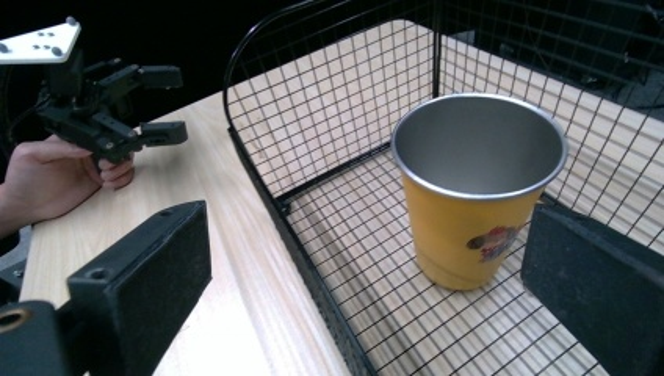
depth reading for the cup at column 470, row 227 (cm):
17.3
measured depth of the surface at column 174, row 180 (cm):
39.6
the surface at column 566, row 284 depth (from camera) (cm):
7.8
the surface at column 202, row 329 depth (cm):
26.3
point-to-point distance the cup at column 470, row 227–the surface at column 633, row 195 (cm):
20.2
